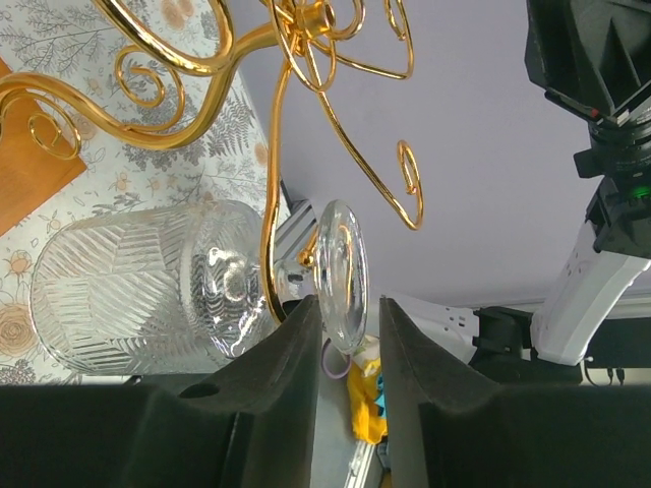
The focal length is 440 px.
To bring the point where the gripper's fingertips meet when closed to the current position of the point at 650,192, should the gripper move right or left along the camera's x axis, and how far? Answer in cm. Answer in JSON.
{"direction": "right", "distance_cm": 26.8}

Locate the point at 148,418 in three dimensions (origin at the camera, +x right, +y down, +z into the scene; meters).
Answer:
(-0.013, 0.013, 0.033)

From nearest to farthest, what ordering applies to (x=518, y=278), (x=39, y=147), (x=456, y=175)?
1. (x=39, y=147)
2. (x=456, y=175)
3. (x=518, y=278)

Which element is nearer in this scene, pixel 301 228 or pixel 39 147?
pixel 39 147

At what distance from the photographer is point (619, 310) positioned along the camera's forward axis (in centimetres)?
78.1

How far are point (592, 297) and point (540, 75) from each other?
0.793ft

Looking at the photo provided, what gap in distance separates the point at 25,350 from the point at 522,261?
2.501 ft

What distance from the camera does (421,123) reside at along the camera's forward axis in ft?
2.451

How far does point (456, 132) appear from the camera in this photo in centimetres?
73.6

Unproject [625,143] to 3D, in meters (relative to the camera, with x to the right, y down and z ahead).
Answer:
(0.237, -0.079, 0.326)

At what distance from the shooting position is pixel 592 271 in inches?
16.03

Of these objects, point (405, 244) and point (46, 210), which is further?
point (405, 244)

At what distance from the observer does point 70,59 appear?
0.456m

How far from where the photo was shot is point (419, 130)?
754 millimetres

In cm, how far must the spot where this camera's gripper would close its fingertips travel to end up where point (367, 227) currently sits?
73.6

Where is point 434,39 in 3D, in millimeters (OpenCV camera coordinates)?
(174, -324, 679)

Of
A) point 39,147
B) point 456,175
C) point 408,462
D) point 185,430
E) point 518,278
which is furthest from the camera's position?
point 518,278

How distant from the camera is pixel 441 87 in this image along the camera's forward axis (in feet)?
2.328

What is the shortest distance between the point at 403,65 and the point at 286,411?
732 mm

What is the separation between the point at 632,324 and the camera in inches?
34.28

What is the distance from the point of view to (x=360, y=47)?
72.4cm

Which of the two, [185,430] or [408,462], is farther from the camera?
[408,462]

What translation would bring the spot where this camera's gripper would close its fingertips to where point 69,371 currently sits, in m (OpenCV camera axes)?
(-0.240, 0.095, 0.260)

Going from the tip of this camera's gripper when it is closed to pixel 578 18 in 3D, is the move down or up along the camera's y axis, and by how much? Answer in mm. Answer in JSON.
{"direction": "up", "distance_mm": 144}

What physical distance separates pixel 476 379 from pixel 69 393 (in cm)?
6.5

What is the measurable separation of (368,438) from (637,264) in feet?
2.312

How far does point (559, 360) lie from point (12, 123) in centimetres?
58.1
